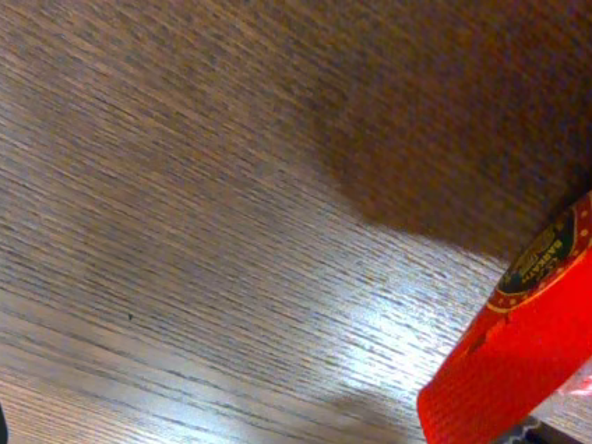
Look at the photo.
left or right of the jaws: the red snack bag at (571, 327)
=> Right.
